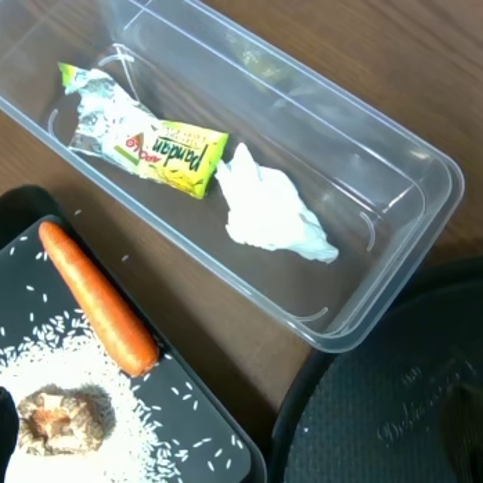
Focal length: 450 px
The carrot @ (125, 338) and the white tissue @ (273, 223) sit about thirteen centimetres from each other.
The width across the carrot @ (125, 338) works out to three centimetres.
The depth of the carrot @ (125, 338) is thirty-one centimetres.
The camera is separated from the white tissue @ (273, 223) by thirty-one centimetres.
